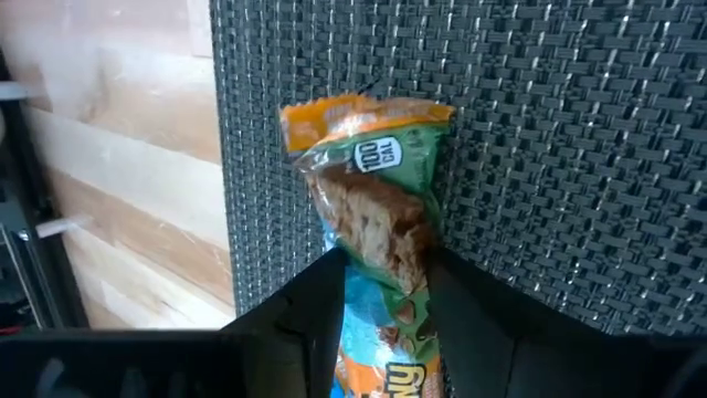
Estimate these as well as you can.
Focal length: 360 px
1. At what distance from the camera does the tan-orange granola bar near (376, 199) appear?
Roughly 8.9 cm.
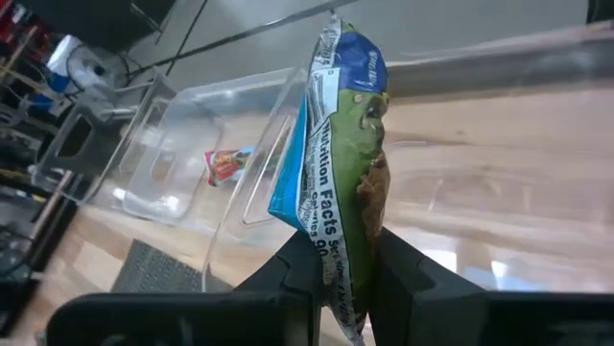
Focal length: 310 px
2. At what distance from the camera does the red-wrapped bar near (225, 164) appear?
Roughly 33.8 cm.
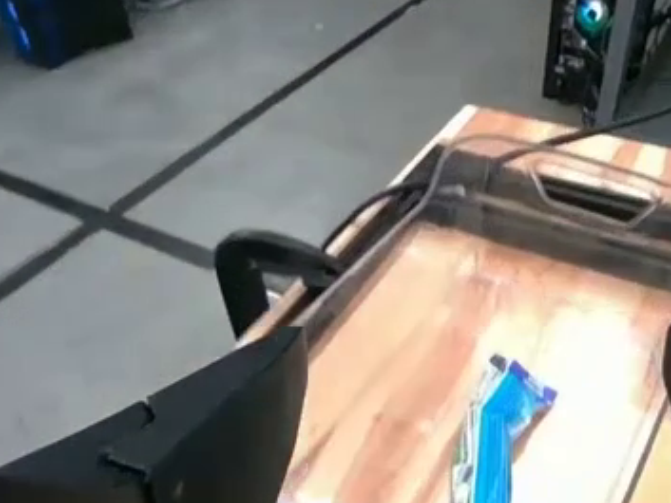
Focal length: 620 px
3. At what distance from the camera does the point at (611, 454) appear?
Roughly 30.4 cm.
